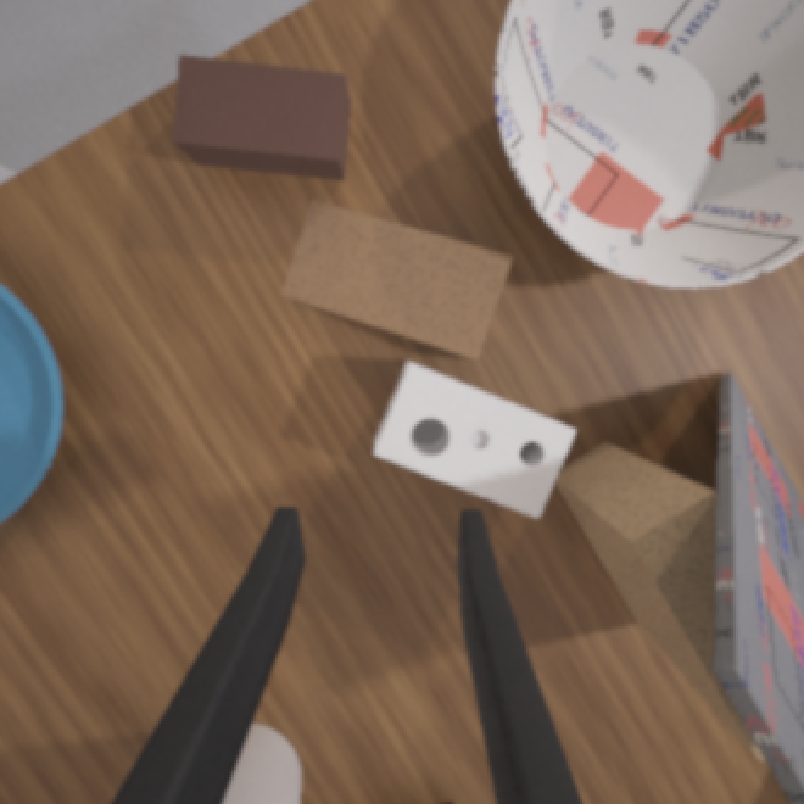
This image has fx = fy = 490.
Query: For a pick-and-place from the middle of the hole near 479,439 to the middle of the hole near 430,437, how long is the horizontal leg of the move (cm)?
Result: 2.1 centimetres
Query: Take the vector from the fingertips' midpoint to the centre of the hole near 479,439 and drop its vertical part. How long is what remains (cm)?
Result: 4.1 centimetres
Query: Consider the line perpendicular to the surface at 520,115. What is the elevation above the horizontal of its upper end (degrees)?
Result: 35 degrees
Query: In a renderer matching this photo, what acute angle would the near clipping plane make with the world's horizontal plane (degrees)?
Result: 6 degrees
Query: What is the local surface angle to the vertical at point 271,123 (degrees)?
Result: 90 degrees
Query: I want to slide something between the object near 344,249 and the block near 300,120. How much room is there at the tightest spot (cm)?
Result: 1.1 centimetres
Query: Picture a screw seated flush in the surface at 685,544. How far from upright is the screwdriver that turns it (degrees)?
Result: 0 degrees
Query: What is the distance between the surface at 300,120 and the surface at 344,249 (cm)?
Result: 5.7 centimetres
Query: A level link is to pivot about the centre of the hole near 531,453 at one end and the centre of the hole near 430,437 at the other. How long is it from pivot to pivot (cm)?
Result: 4.3 centimetres
